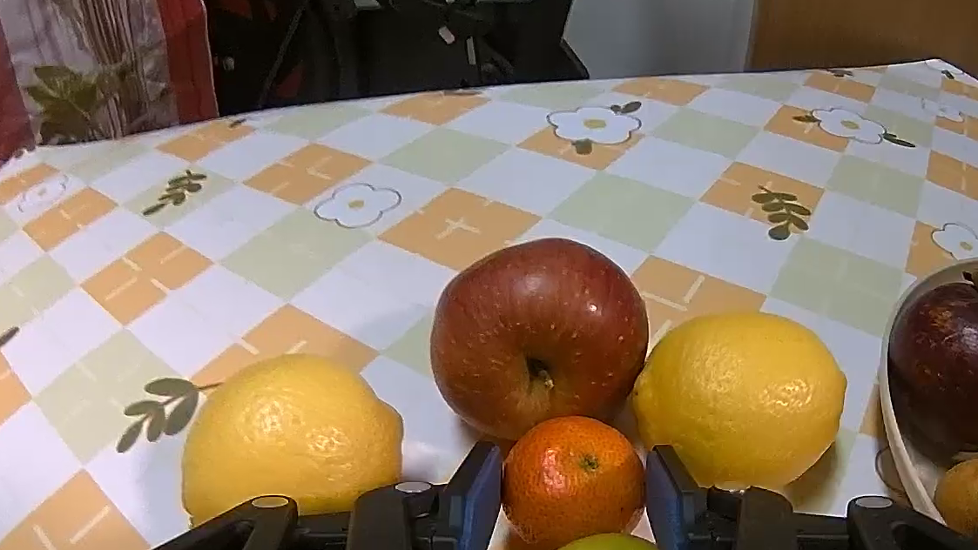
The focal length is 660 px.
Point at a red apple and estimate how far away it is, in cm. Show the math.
Location: (541, 331)
Endpoints: (431, 360), (645, 312)
Apparent size = √((645 − 431)² + (360 − 312)²) = 219 px
Physical size ≈ 6.0 cm
Depth = focal length × physical size ÷ apparent size = 660 × 6.0 ÷ 219 = 18.1 cm
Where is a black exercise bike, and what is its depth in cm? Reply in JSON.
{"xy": [289, 36], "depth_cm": 91.7}
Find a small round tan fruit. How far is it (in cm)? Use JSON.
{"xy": [972, 492], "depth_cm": 15.5}
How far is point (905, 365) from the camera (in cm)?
18.2
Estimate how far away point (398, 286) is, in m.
0.247
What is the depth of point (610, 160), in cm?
32.9
